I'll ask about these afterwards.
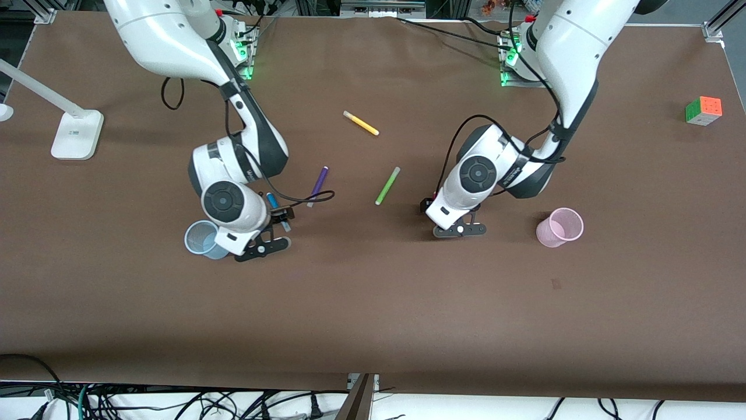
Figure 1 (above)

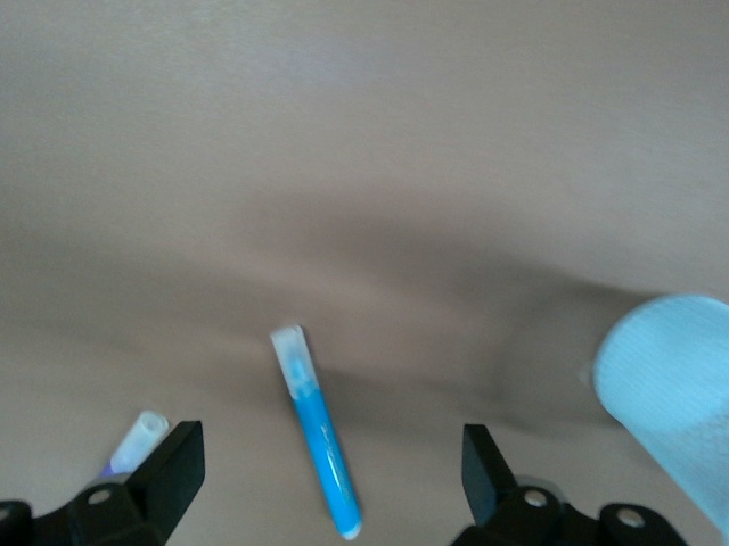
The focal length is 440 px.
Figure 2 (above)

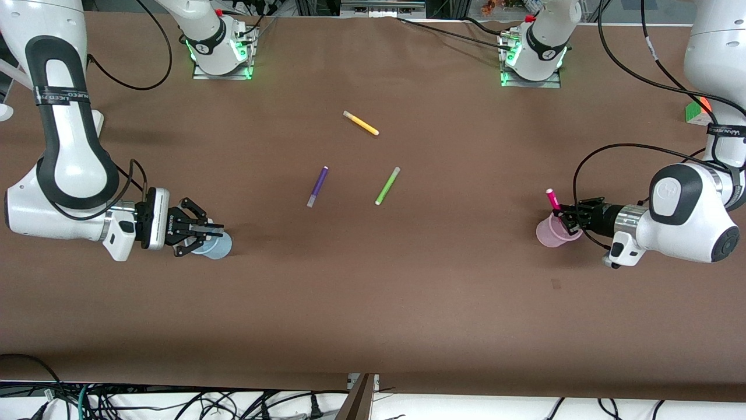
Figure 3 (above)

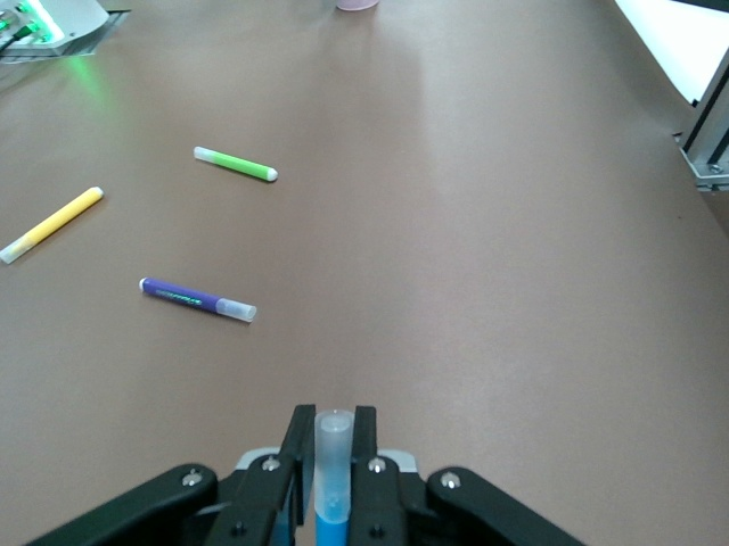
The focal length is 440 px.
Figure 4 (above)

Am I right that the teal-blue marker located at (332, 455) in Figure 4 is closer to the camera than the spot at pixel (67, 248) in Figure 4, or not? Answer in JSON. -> {"value": true}
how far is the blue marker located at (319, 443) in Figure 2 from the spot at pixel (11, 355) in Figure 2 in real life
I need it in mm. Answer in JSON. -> {"value_mm": 168}
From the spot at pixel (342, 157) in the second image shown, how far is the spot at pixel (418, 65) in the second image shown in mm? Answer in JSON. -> {"value_mm": 51}
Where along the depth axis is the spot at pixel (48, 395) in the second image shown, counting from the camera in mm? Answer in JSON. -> {"value_mm": 236}
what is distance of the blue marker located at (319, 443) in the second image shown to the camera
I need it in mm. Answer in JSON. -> {"value_mm": 236}
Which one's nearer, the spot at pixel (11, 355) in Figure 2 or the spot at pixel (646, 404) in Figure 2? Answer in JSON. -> {"value": "spot at pixel (646, 404) in Figure 2"}
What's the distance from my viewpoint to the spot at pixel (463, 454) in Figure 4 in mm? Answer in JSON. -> {"value_mm": 318}
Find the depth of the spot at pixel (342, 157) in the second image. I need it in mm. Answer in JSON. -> {"value_mm": 201}
